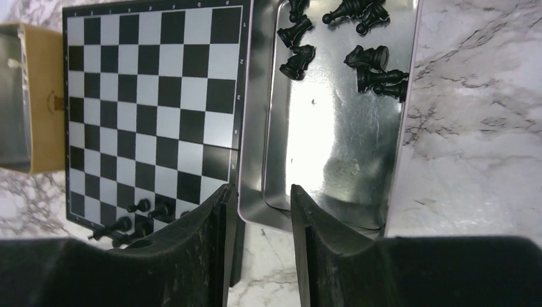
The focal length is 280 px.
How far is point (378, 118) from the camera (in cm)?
22.0
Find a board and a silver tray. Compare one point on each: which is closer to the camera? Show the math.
Board: pixel (153, 96), depth ≈ 29.6 cm
Silver tray: pixel (339, 147), depth ≈ 23.5 cm
Depths: 23.5 < 29.6
Closer to the camera: silver tray
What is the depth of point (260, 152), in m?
0.25
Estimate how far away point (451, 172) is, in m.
0.20
